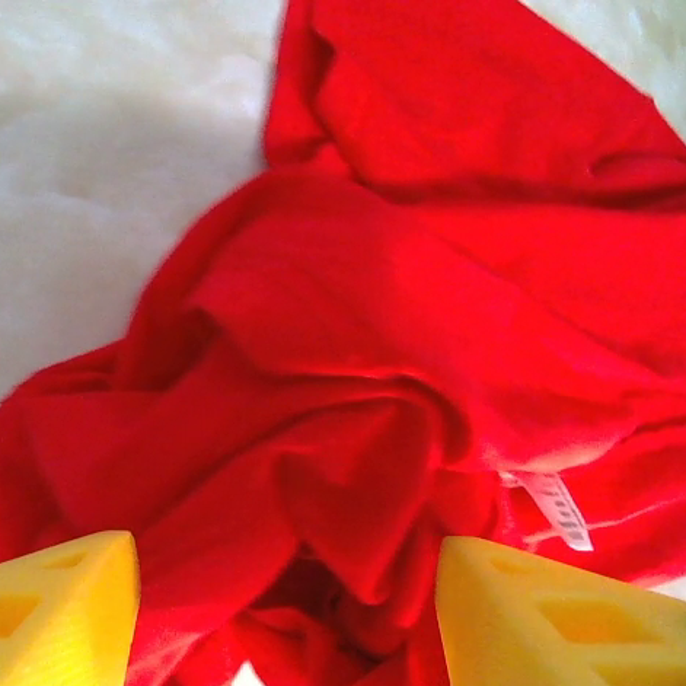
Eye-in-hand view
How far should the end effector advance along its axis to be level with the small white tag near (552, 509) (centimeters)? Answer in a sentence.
The forward offset of the small white tag near (552, 509) from the gripper's fingertips along the gripper's axis is 6.5 centimeters.
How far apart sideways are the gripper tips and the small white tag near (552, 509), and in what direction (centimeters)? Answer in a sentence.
Lining my fingers up with the small white tag near (552, 509) takes a sideways move of 8.0 centimeters to the right.
